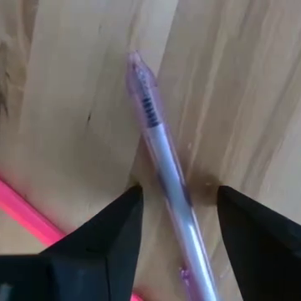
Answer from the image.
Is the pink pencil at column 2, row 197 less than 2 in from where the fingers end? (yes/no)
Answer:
No.
